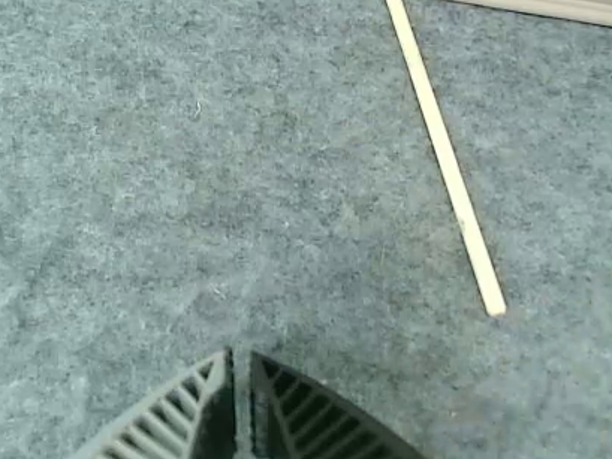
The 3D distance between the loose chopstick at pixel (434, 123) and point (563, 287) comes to 2.4 in.
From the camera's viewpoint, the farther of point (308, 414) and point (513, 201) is point (513, 201).
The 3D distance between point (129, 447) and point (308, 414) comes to 1.2 in.
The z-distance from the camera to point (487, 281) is 7.6 in.
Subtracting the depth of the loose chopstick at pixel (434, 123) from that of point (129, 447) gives -4.4 in.
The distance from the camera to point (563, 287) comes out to 7.8 in.
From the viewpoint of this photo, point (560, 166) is 8.5 in away.
